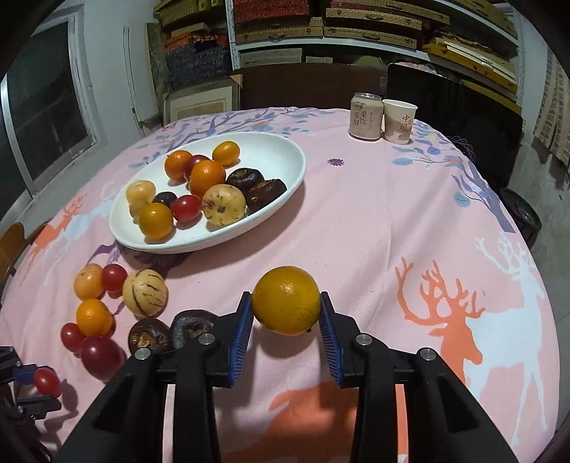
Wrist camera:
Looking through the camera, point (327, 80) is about 98cm away.
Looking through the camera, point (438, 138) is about 38cm away.
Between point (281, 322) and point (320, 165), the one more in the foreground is point (281, 322).
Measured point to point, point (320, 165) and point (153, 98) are 163cm apart.
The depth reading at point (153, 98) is 113cm.
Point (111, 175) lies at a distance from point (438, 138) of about 74cm.
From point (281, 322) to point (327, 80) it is 132cm.
